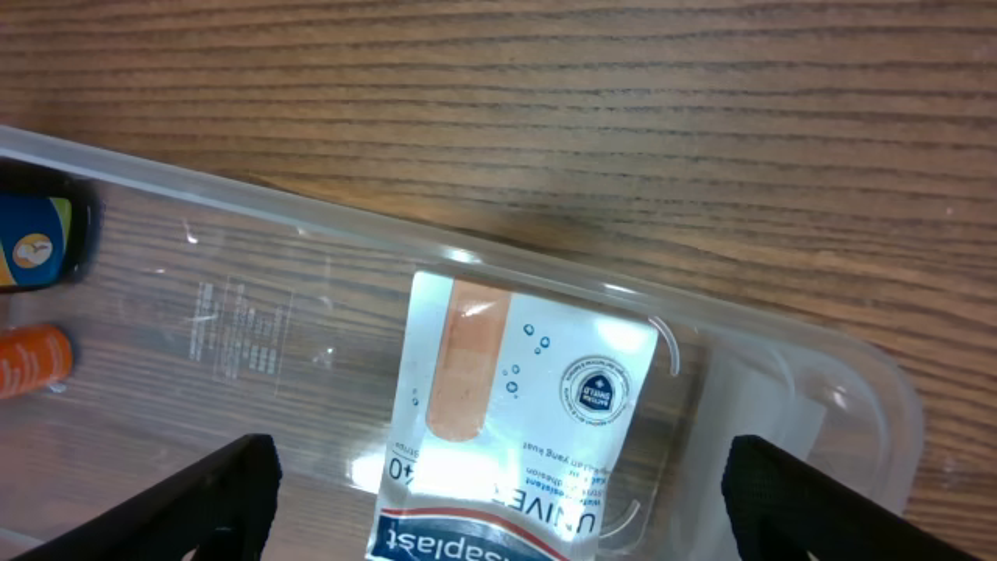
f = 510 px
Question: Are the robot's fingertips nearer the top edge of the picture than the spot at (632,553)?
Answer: yes

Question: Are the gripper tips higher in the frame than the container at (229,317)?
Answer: no

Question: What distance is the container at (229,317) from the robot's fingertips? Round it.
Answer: approx. 0.17 meters

